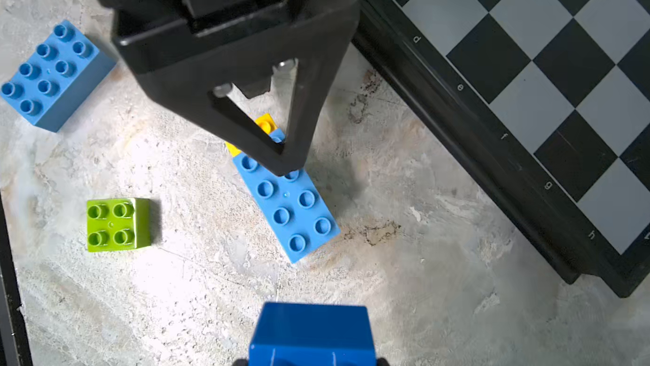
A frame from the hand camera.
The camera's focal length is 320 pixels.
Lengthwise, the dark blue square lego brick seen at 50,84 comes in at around 6.2 cm.
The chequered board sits 20.2 cm from the camera.
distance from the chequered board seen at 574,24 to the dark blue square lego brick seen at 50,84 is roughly 33.7 cm
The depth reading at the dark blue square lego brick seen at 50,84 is 20.3 cm.
